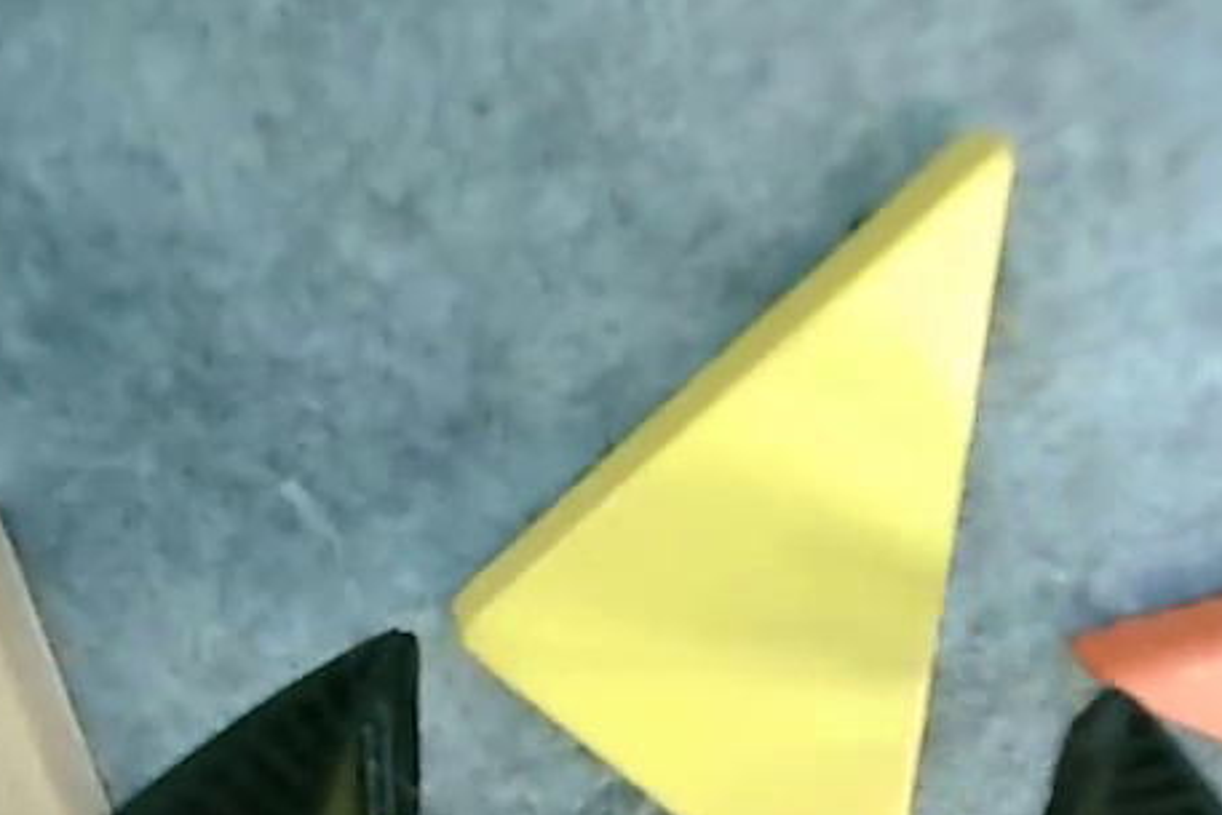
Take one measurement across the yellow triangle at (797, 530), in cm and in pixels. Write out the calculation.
Actual size ≈ 3.9 cm
Edge pixels: (566, 494), (949, 555)
Size in pixels = √((949 − 566)² + (555 − 494)²) = 388 px
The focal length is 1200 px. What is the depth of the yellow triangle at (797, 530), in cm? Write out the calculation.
Distance from the camera = focal length × actual size / size in pixels = 1200 × 3.9 / 388 = 12.1 cm
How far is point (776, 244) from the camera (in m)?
0.116
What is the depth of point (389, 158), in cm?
11.4
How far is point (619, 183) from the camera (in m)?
0.114
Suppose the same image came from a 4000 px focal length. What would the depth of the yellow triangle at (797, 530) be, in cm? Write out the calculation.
Distance from the camera = focal length × actual size / size in pixels = 4000 × 3.9 / 388 = 40.2 cm
